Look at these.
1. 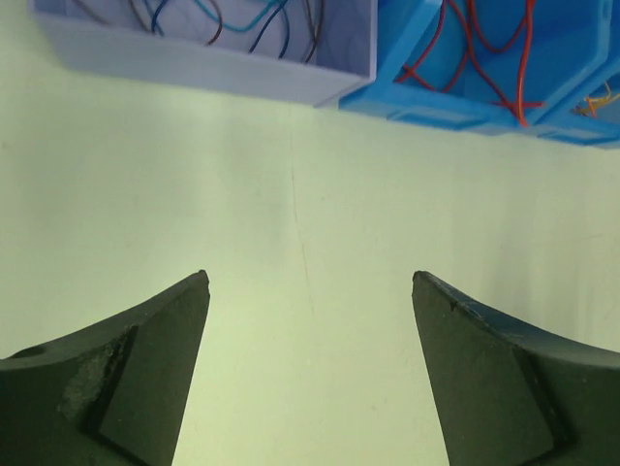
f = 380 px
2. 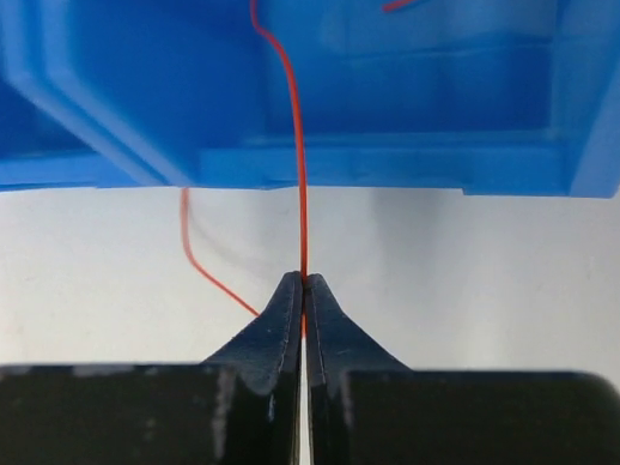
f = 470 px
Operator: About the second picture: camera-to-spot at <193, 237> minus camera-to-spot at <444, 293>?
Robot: 4.6 centimeters
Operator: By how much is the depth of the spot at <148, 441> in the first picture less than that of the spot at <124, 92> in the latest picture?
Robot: 5.1 centimeters
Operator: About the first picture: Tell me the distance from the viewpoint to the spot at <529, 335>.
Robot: 8.4 centimeters
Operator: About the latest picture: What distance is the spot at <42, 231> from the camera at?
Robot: 29.8 centimeters
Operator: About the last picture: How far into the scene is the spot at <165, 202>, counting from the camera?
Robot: 25.8 centimeters
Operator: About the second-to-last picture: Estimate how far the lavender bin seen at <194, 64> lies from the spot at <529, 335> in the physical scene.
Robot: 20.1 centimeters
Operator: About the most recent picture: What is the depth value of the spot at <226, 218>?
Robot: 24.4 centimeters
